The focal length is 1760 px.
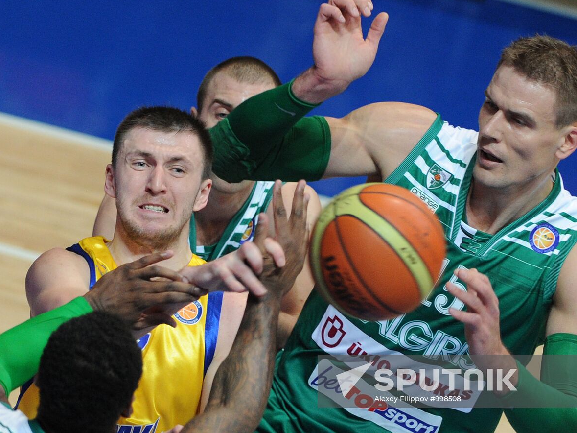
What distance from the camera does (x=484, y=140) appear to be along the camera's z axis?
664cm

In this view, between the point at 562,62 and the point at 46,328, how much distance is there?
91.9 inches

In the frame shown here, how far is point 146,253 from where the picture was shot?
268 inches

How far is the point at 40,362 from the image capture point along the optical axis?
463 cm

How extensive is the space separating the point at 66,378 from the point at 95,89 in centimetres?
1320

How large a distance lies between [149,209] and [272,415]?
105cm

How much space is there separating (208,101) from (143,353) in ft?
11.3

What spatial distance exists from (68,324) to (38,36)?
1468 cm

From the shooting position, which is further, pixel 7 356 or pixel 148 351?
pixel 148 351

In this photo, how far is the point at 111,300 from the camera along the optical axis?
212 inches

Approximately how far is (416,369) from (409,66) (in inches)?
554

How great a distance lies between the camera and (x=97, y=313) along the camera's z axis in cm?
474

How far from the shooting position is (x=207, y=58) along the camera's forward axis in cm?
1908

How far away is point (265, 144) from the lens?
23.4 ft

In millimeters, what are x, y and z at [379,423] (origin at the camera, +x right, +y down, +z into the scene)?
(359, 821, 6979)

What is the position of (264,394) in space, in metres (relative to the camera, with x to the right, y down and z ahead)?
(-0.08, 0.56, 5.53)

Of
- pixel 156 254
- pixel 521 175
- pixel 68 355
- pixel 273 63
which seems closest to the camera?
pixel 68 355

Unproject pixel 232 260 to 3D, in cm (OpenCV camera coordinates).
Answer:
(-16, 13, 511)

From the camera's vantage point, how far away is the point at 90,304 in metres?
5.48

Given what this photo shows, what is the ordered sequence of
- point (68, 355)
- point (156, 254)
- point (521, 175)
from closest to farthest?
point (68, 355) < point (156, 254) < point (521, 175)

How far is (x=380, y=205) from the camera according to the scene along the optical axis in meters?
5.92

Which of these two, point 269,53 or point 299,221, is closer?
point 299,221

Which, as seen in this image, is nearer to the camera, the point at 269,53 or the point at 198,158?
the point at 198,158
